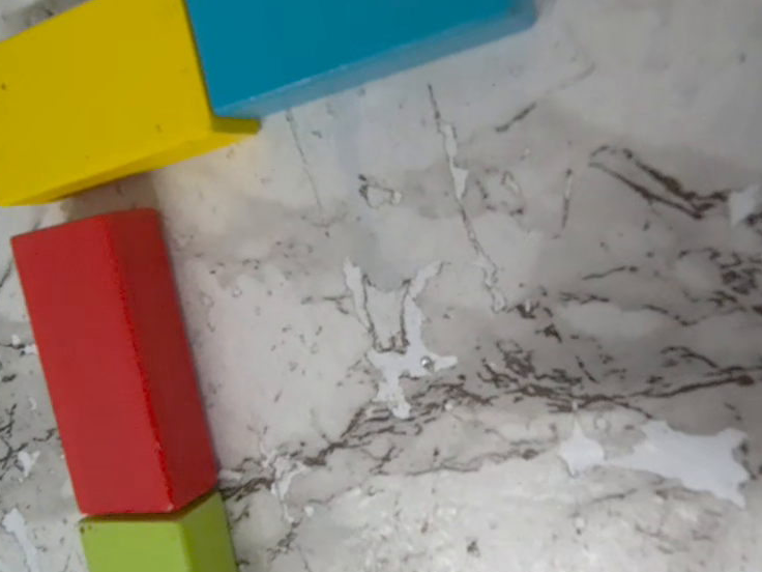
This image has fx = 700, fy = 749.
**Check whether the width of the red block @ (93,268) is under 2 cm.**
No

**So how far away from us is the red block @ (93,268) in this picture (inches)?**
About 6 in

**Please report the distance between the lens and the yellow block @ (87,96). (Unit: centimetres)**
About 14 cm

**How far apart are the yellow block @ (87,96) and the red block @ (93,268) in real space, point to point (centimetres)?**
About 3 cm

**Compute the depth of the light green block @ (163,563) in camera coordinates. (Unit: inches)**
About 6 in

